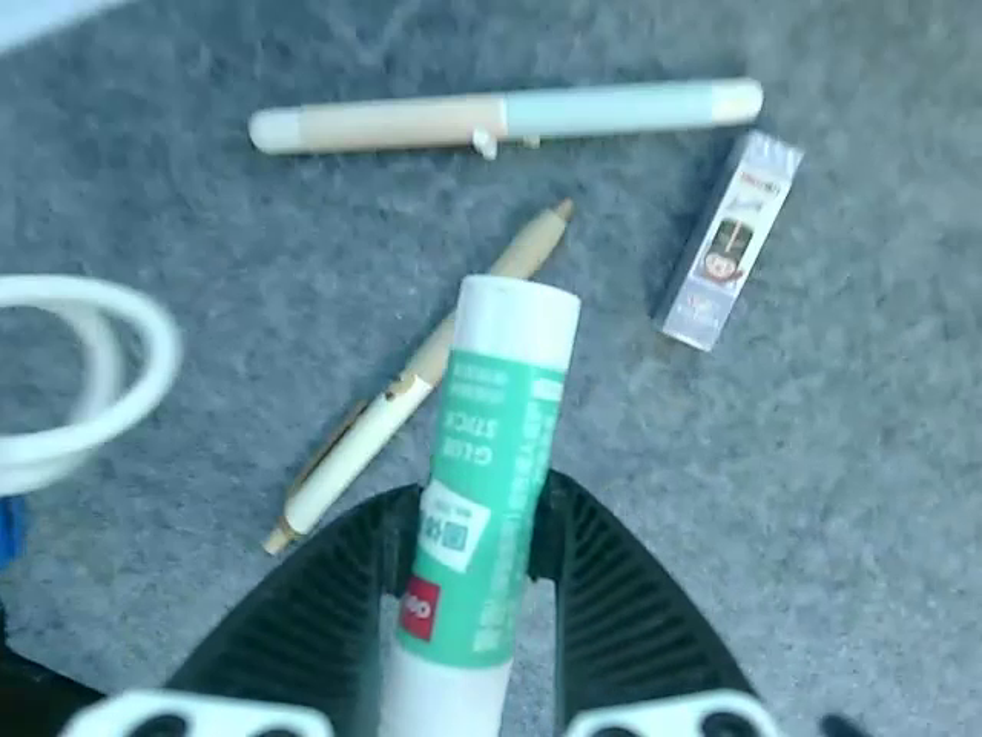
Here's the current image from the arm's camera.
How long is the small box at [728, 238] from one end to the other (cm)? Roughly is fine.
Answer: 6
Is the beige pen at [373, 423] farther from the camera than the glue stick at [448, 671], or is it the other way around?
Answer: beige pen
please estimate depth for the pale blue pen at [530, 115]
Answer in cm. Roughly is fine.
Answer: 19
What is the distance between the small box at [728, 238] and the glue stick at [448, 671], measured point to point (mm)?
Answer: 138
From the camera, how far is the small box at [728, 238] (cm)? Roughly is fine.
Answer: 20
